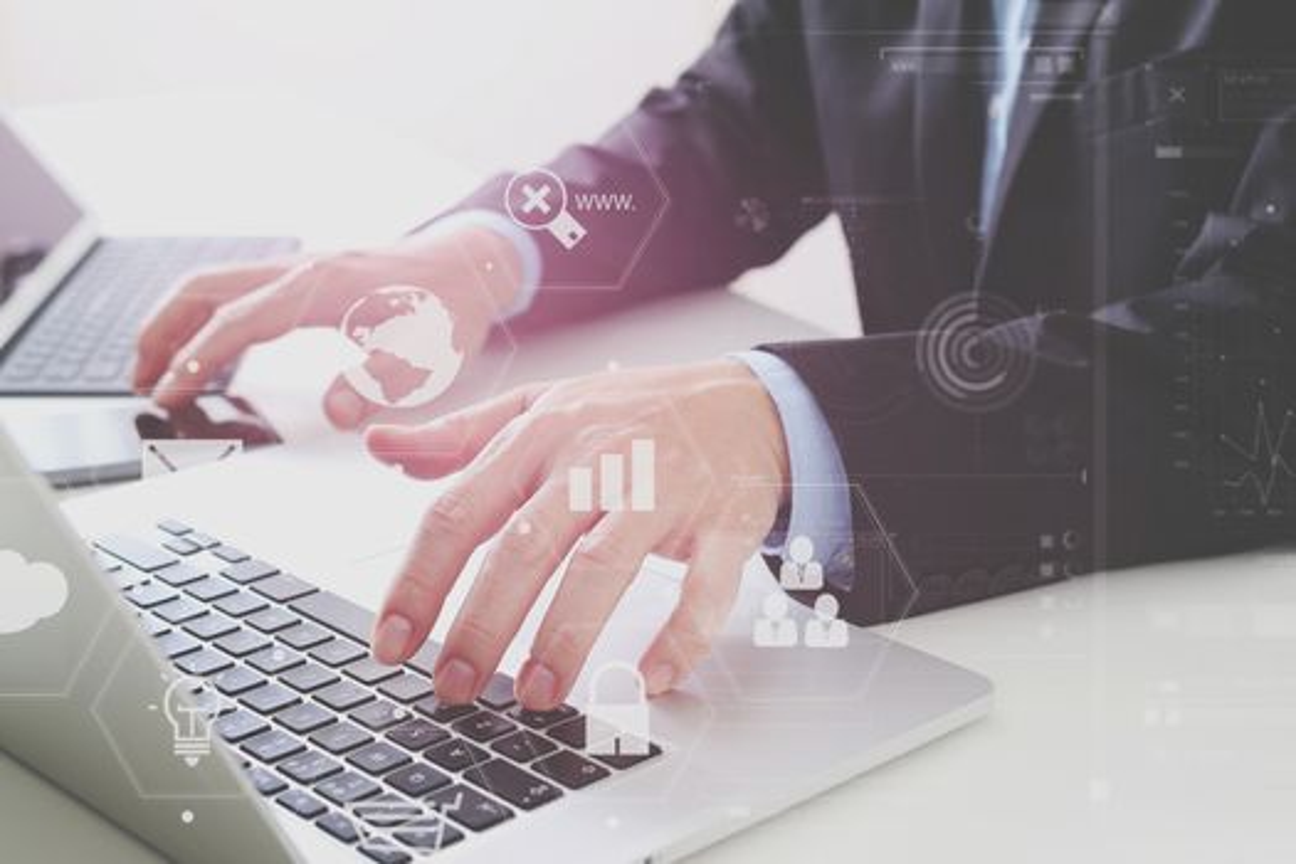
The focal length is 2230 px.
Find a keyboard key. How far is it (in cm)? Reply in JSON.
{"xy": [512, 783], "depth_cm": 53.9}
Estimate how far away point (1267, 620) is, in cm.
63.1
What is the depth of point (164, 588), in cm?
63.5
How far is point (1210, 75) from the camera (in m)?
0.631
